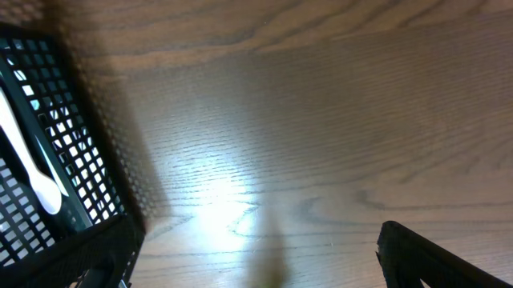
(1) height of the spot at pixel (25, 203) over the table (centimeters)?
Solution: about 2.6 cm
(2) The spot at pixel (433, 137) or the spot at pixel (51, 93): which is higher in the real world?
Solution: the spot at pixel (51, 93)
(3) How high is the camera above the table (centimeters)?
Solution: about 28.2 cm
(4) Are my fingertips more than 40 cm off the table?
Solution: no
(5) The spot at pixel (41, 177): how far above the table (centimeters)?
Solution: about 1.6 cm
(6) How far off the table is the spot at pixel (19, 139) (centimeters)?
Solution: about 1.6 cm
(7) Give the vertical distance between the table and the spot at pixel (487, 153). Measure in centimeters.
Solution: about 0.0 cm
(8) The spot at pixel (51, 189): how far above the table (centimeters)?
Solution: about 1.6 cm
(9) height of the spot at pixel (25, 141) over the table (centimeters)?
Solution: about 1.6 cm
